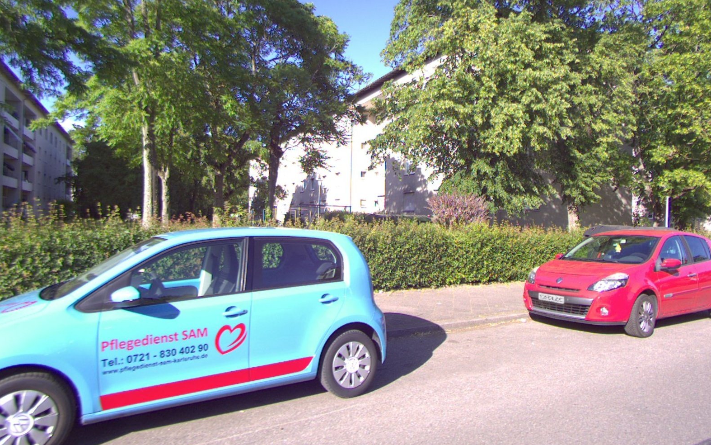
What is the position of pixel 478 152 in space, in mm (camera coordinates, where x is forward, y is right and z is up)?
(18027, 4946, 2698)

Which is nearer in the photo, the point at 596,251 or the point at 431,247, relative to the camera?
the point at 596,251

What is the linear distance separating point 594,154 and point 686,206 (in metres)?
19.7

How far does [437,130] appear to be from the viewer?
59.9 feet

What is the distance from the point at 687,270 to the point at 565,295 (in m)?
2.20

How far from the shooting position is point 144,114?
15.2 m

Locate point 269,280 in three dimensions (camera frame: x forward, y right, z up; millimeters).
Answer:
(5104, -994, -637)

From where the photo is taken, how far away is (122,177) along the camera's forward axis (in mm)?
36210

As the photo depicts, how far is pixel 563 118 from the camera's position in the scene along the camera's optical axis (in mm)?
17067

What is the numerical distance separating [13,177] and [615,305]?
5157 centimetres

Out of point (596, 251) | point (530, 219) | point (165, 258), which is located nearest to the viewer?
point (165, 258)

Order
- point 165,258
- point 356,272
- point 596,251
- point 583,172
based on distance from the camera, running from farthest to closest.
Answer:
point 583,172 > point 596,251 > point 356,272 > point 165,258

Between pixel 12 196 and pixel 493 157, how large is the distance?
46.2m

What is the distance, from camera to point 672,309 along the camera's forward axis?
7049 millimetres

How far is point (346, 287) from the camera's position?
4.01m

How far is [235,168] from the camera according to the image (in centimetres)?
3849

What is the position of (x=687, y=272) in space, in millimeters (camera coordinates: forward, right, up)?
(7195, 5228, -756)

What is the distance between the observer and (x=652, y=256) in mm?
6878

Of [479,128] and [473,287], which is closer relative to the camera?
[473,287]

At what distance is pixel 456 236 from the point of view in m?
10.3

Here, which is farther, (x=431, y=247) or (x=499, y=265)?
(x=499, y=265)

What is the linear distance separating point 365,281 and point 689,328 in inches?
232

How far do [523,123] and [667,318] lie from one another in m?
11.3
